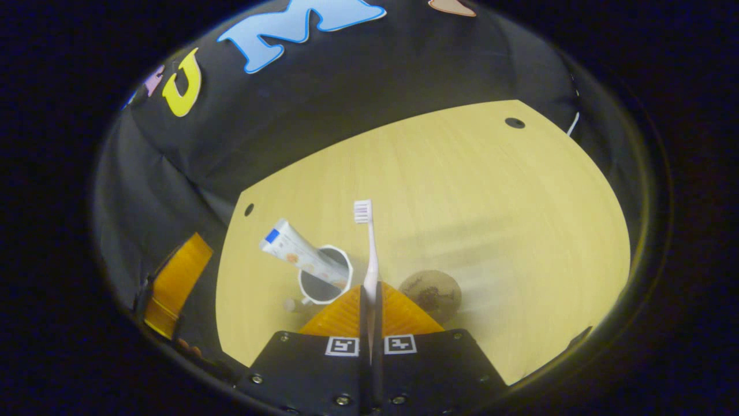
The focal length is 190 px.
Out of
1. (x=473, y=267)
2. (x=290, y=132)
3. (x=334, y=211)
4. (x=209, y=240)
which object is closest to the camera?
(x=473, y=267)

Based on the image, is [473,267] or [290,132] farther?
[290,132]

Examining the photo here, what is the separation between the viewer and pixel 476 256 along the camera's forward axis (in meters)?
0.228

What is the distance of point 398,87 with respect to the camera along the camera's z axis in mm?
334

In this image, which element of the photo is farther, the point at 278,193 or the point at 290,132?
the point at 278,193

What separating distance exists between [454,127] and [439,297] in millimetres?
389

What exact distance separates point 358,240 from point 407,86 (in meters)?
0.417

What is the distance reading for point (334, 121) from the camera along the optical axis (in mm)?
419

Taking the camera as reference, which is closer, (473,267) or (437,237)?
(473,267)

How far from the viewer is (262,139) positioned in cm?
42.6

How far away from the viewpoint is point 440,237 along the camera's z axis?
26.4cm

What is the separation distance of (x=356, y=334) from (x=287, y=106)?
1.658ft

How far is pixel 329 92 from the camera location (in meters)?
0.332

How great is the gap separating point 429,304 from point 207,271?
1.101 meters

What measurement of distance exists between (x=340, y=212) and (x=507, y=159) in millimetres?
343

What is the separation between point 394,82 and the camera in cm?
32.1

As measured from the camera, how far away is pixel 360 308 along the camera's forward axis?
0.373 ft

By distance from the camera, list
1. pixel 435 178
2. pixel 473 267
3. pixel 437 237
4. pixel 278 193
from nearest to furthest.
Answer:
pixel 473 267 → pixel 437 237 → pixel 435 178 → pixel 278 193

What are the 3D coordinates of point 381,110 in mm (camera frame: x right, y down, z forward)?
(42, -332, 398)

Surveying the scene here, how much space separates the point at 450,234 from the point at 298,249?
20.6cm

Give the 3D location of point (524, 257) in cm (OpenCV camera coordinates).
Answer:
(22.2, 5.0, 19.2)

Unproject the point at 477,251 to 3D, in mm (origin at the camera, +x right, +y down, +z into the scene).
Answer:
(157, 40, 230)

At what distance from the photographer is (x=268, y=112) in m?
0.348
